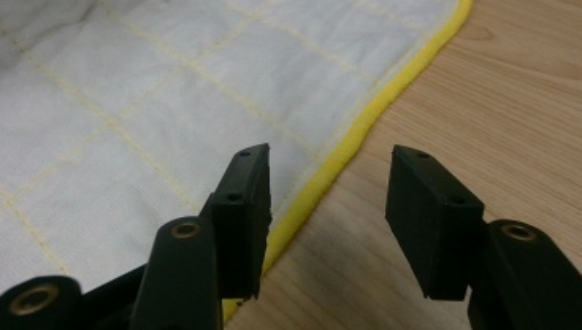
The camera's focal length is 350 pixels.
In camera coordinates, the spot at pixel <411, 48> has a depth of 0.17 m.
Relative to the camera, the spot at pixel <72, 105> sits at a depth of 0.16 m.
The estimated depth of the spot at pixel <267, 200> from the camera is 0.09 m.
The estimated depth of the spot at pixel <417, 143> from the camera is 0.14 m.
The spot at pixel <22, 113> appears at a camera distance of 0.16 m.
